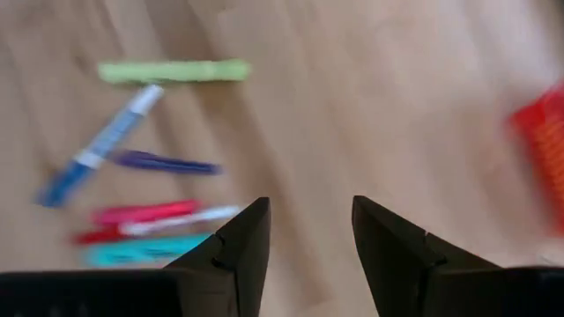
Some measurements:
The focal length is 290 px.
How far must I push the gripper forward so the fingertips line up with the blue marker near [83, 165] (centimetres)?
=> 12.5 centimetres ahead.
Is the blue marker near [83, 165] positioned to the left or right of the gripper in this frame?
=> The answer is left.
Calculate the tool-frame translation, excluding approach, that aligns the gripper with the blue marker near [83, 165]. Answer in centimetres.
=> The gripper should go 18.2 centimetres left and 3.4 centimetres down.
